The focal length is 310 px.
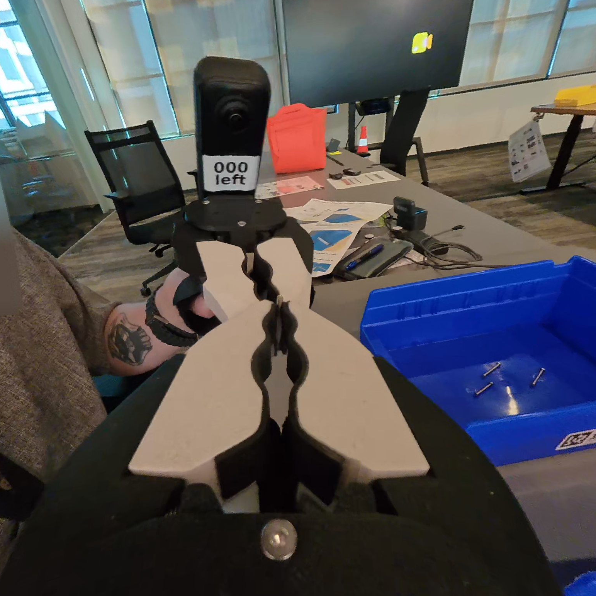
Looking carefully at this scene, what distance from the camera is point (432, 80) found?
131.37 inches

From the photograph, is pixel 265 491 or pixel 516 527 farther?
pixel 265 491

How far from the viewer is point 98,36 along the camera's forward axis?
3.944 metres

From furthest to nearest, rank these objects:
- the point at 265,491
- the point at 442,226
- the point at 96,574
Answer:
the point at 442,226 → the point at 265,491 → the point at 96,574

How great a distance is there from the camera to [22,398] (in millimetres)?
245

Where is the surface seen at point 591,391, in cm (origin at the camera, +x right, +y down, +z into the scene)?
(33.8, 11.1, 37.3)

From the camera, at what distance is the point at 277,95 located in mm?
4496

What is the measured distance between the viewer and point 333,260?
2.381ft

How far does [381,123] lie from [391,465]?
527.9 centimetres

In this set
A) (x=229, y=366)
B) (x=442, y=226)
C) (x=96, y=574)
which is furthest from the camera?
(x=442, y=226)

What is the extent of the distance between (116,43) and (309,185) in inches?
168.00

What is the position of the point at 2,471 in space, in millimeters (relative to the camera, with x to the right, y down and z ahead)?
(-225, 132, 212)

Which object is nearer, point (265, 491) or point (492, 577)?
point (492, 577)

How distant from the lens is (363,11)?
9.907 ft

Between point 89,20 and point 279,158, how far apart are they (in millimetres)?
4053

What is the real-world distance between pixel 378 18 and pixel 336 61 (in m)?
0.452

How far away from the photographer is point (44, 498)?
2.08 inches

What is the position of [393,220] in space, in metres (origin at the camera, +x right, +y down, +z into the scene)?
(0.290, -0.232, 1.002)

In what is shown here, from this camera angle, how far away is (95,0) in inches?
149.63

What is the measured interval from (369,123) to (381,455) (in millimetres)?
5212

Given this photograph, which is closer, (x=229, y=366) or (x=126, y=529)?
(x=126, y=529)

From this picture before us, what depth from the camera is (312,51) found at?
3.109m

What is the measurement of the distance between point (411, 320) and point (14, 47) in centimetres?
543.7
